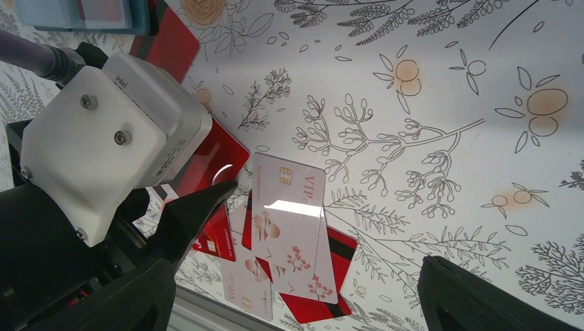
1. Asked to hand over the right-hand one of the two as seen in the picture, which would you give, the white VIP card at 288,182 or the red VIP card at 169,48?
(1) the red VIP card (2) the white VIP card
2
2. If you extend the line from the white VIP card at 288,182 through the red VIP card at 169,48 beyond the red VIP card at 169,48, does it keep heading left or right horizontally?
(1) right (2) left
2
